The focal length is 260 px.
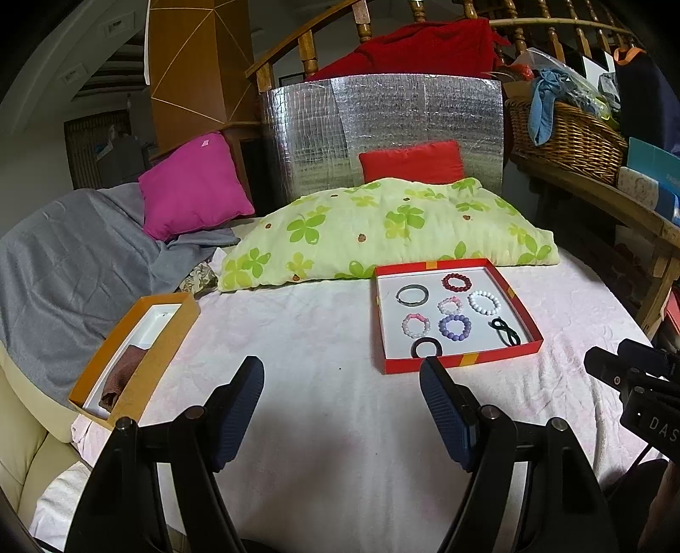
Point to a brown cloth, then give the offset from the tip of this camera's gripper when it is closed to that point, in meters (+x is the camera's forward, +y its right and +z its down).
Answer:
(123, 374), offset (0.225, -0.414, 0.122)

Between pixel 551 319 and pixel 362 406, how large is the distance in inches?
15.70

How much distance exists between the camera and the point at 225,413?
0.075m

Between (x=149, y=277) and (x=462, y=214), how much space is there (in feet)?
2.808

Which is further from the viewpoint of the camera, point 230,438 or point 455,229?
point 455,229

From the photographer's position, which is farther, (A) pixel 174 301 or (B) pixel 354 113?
(B) pixel 354 113

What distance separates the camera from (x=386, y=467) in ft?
0.827

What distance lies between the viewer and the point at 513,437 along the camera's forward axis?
0.059 meters

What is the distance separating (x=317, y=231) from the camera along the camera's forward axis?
0.590m

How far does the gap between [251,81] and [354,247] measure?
101.6 centimetres

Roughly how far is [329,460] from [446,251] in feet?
1.555

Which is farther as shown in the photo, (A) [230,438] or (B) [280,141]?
(B) [280,141]

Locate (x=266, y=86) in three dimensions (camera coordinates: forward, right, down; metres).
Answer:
(0.871, -0.330, -0.921)

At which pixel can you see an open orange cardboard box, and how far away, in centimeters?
[170, 335], 45.1 centimeters

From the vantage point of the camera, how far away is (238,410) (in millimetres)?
84

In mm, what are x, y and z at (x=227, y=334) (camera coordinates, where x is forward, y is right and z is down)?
(485, -226, 85)

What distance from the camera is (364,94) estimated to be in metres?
0.820

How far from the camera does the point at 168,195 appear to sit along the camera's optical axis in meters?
0.687

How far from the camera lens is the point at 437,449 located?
257 mm
